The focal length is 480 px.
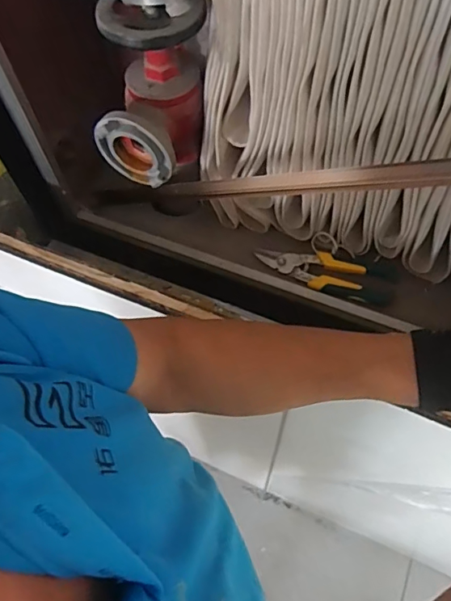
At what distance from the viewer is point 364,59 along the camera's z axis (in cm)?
46.8

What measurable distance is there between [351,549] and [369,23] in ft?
3.997

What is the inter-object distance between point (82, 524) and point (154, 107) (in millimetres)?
519

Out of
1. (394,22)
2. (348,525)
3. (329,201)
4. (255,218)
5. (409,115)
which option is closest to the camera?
(394,22)

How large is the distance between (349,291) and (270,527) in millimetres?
940

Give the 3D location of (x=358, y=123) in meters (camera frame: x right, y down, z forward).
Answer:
(0.149, -0.198, 0.534)

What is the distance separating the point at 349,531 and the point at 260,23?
3.996 ft

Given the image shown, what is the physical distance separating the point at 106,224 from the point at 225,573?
53.3cm

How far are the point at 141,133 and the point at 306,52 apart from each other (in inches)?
8.27

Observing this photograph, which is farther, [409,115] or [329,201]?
[329,201]

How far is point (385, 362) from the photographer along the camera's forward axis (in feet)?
1.188

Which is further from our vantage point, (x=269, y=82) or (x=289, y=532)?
(x=289, y=532)

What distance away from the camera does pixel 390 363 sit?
0.360 m

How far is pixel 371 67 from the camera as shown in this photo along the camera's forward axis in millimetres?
473

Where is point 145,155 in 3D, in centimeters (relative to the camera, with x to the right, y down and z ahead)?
(-10.4, -19.0, 62.3)

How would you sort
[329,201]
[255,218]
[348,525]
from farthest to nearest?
1. [348,525]
2. [255,218]
3. [329,201]

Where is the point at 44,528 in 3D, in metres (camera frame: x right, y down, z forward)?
(-0.067, 0.084, 0.175)

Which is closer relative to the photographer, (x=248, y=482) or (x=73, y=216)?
(x=73, y=216)

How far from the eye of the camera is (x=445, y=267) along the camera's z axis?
0.664m

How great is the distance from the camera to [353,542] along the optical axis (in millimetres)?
1240

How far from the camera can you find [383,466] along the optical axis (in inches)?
27.92

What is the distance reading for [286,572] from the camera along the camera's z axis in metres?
1.272

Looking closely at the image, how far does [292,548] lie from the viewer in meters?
1.295
